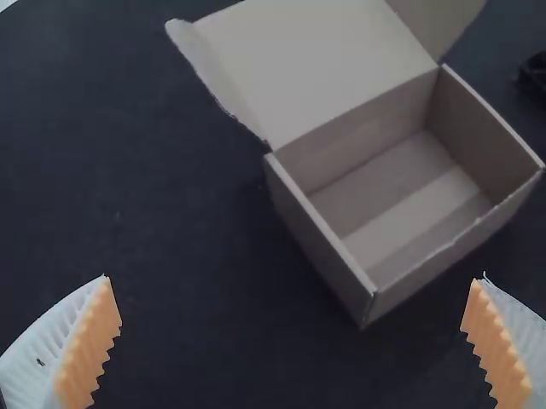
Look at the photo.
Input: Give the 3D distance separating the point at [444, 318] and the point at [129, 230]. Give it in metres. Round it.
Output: About 0.29 m.
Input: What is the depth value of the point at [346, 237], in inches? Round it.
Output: The depth is 16 in.
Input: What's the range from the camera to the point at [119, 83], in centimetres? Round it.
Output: Roughly 50 cm from the viewpoint.
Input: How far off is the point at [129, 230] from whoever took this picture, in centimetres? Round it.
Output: Depth: 41 cm.
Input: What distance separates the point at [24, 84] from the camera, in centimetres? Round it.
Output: Roughly 53 cm from the viewpoint.
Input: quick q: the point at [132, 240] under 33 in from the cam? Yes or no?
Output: yes
